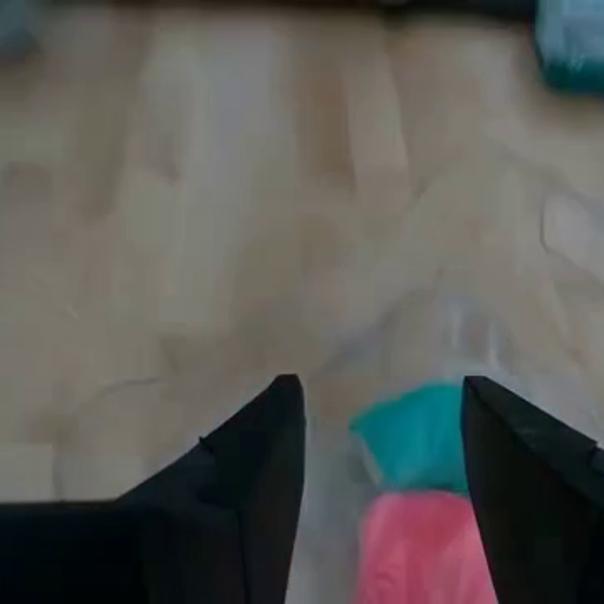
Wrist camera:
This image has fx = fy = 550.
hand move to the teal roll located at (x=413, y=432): Right: 2.8 cm, down: 8.1 cm, forward: 11.0 cm.
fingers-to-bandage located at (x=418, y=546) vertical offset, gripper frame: Down: 10.4 cm.
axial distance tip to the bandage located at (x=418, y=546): 6.8 cm.
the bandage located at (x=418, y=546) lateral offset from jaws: Right: 2.5 cm.
